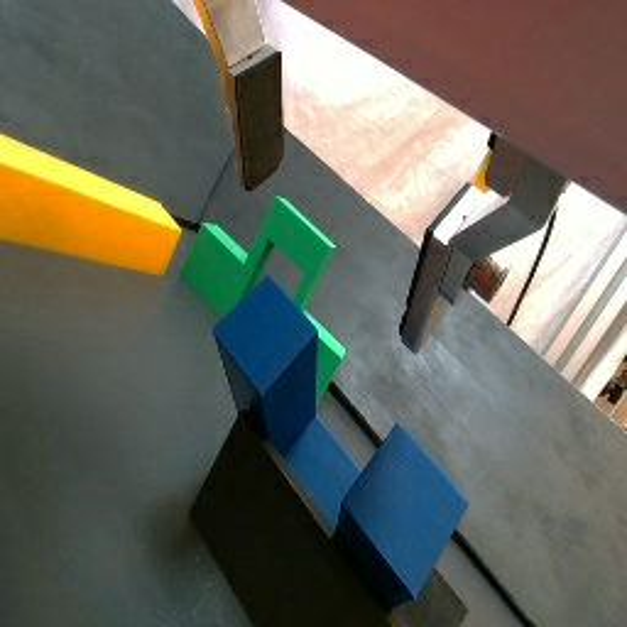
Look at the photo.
> Let me know the depth of the spot at pixel 18,483.
140 mm.
> Between the spot at pixel 397,544 and the spot at pixel 326,45, how far is it?
666 mm.
> From this vantage point, how far off is the spot at pixel 155,397?
222 mm.
> In the actual world, the spot at pixel 400,150 is how far from the spot at pixel 375,589?
539 mm.
> how far away is the spot at pixel 375,589 from the camera in this shot
140 mm.
> Next, the distance between the spot at pixel 356,371 and the spot at pixel 18,483.
310 mm.
> How far off is the spot at pixel 326,45 from whoever took this picture?
651 mm.
